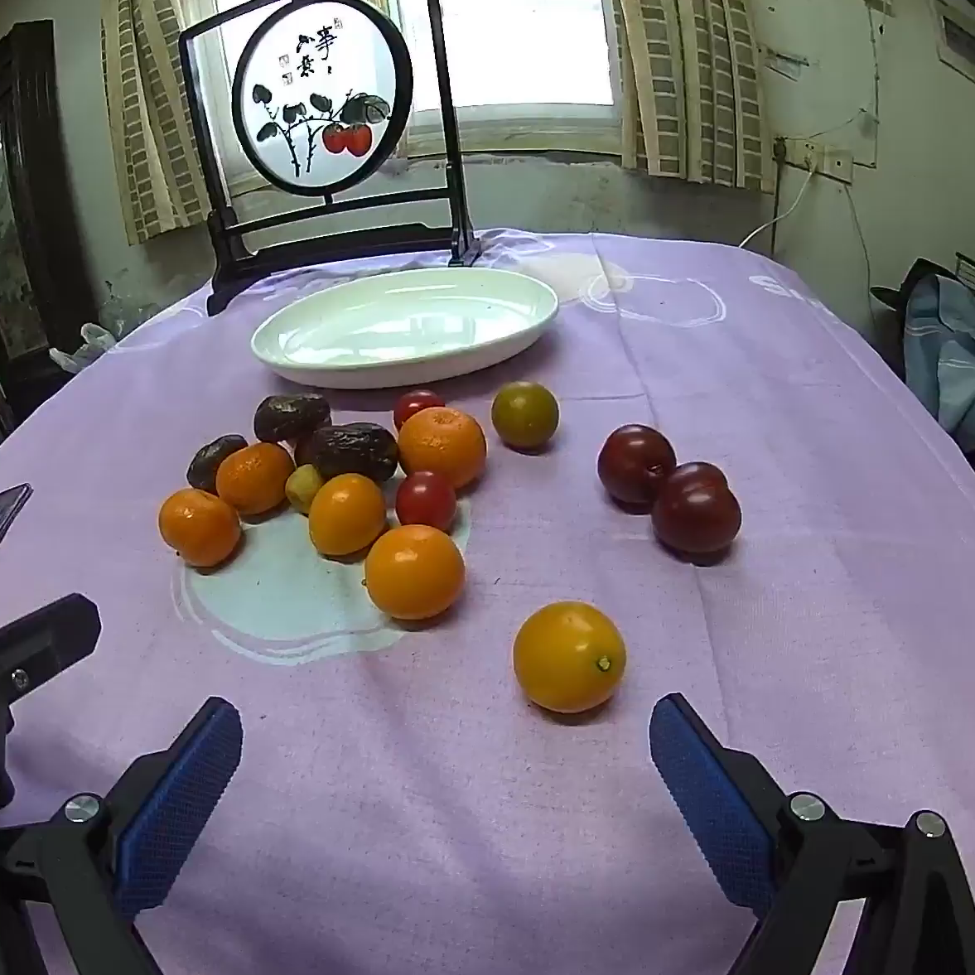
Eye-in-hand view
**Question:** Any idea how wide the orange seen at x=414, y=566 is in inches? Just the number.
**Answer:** 1.5

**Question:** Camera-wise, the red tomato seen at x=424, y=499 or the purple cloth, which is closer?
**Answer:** purple cloth

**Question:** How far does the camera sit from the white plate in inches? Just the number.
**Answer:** 16.8

